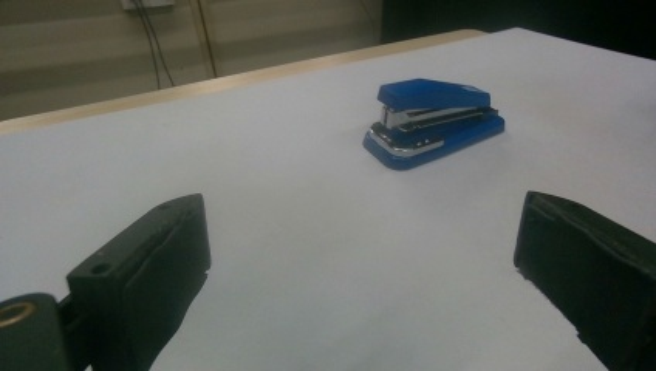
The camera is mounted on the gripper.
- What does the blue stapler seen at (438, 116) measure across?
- 6.6 centimetres
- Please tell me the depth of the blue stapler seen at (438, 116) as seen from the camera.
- 28.8 centimetres
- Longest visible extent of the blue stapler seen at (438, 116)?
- 11.6 centimetres
